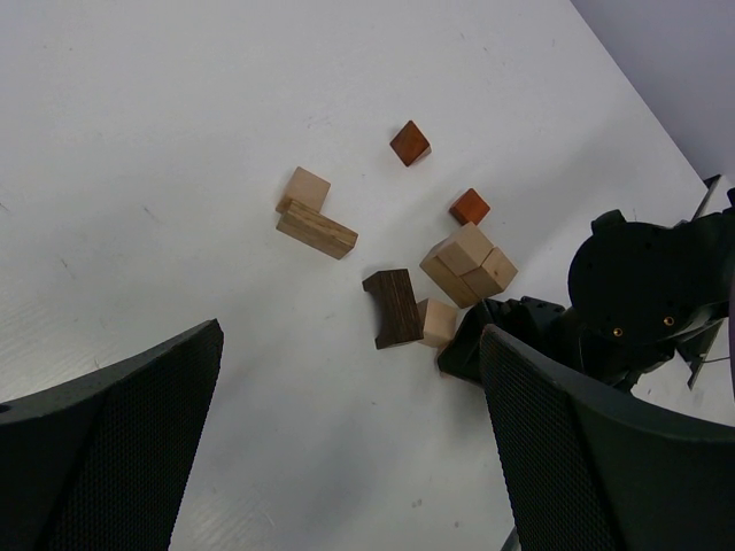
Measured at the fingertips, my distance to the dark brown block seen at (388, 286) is 8.4 in.
